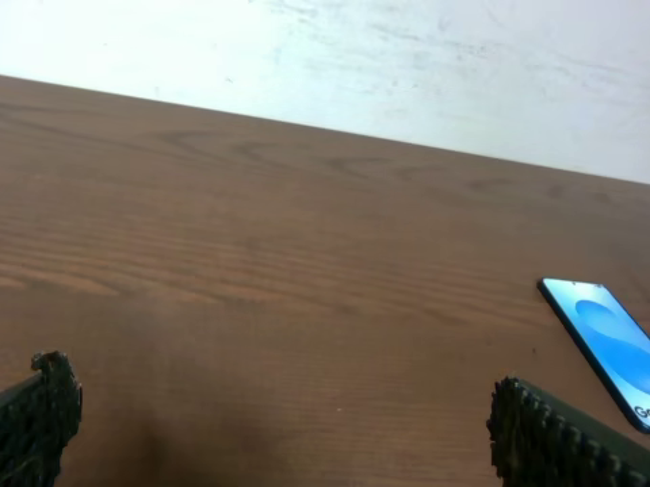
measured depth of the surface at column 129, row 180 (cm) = 40
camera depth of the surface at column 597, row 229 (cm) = 59
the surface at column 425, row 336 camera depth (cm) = 35
